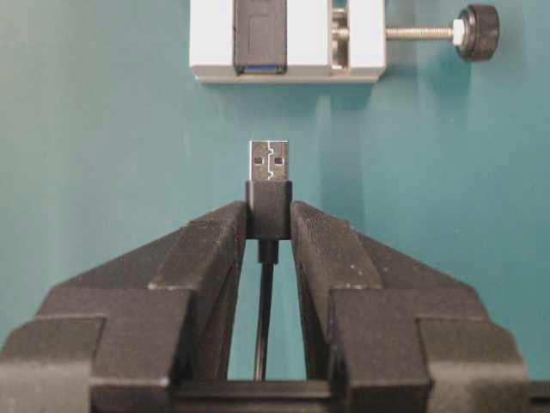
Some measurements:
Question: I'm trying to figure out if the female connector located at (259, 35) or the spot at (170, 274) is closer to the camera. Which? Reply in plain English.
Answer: Of the spot at (170, 274) and the female connector located at (259, 35), the one nearer the lens is the spot at (170, 274).

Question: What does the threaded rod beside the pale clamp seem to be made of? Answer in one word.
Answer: Metal

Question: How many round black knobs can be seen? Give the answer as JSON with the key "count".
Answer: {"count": 1}

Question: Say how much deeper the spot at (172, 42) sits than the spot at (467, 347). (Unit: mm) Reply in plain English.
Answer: The spot at (172, 42) is more remote from the camera than the spot at (467, 347) by 131 mm.

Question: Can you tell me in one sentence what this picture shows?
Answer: A dark gripper holds a USB plug on a black cable over a teal surface, pointing it toward a black USB socket held in a small white vise.

